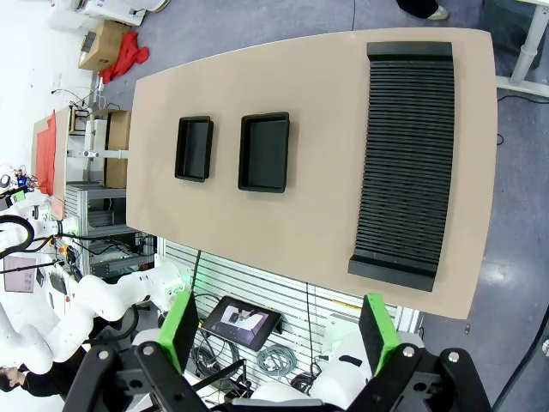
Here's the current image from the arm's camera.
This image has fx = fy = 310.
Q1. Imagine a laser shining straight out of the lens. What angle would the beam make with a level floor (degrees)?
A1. 57 deg.

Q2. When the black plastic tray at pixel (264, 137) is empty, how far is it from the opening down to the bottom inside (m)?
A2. 0.029 m.

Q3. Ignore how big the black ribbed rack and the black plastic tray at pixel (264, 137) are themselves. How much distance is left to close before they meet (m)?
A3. 0.180 m.

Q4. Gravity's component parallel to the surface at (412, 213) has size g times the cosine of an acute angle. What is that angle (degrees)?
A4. 89 deg.

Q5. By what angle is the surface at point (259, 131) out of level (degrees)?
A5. 4 deg.

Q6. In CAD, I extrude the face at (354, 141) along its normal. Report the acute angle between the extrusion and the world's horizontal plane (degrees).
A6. 90 deg.

